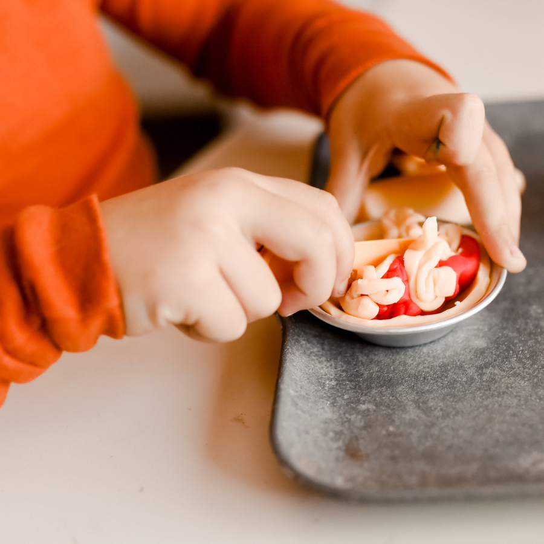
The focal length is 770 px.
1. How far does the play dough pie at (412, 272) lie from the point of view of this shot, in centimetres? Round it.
~29 cm.
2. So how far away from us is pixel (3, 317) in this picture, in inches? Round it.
~10 in.
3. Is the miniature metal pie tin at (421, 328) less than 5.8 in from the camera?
No.
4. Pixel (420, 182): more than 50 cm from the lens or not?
No.
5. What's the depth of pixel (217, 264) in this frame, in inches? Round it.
~10 in.
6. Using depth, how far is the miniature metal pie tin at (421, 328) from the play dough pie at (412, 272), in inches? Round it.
~1 in.
